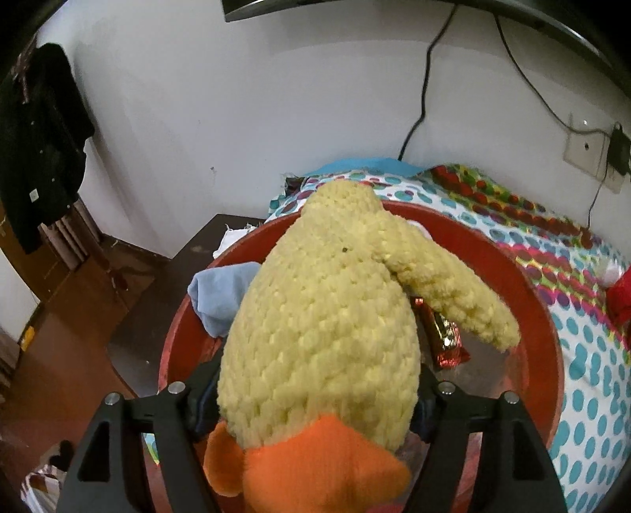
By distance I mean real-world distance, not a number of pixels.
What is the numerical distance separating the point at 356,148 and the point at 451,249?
0.24 meters

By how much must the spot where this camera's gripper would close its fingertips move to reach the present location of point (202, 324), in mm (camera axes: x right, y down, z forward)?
(-98, 13, 70)

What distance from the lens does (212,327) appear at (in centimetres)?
17.7

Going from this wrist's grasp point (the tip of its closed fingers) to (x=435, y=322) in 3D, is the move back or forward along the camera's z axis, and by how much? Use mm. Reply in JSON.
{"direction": "forward", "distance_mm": 43}

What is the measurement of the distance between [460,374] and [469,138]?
1.082 ft

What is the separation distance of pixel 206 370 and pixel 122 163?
109.5 centimetres

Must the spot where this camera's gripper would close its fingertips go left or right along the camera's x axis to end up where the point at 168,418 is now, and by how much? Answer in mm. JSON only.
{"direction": "left", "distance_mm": 44}

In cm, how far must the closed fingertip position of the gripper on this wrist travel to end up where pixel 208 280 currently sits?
9.3

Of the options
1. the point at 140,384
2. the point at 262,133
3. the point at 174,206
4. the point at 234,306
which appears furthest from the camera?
the point at 174,206

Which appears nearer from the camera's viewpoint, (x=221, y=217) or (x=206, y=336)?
(x=206, y=336)

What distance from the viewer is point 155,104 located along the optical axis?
1.454 feet

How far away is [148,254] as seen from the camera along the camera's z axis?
129.0 cm

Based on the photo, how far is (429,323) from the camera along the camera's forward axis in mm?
179

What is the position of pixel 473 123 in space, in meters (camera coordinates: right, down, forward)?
(0.240, -0.220, 0.248)

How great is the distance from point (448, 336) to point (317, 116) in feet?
1.26

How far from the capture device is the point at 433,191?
0.30 meters

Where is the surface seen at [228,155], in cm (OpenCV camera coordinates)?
(-19.5, -27.3, 49.8)

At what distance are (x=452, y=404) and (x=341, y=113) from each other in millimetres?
410

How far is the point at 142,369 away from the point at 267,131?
51.6 cm

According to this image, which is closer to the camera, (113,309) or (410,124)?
(410,124)

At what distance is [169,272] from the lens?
1.685ft

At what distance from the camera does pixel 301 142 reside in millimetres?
406

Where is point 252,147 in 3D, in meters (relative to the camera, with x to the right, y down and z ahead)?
(-0.124, -0.265, 0.456)

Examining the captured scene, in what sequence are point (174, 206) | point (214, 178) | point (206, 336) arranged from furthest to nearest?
point (174, 206) > point (214, 178) > point (206, 336)

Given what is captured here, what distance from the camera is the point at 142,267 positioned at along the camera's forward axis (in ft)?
3.98

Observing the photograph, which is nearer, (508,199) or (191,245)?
(508,199)

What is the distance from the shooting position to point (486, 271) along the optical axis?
20.4cm
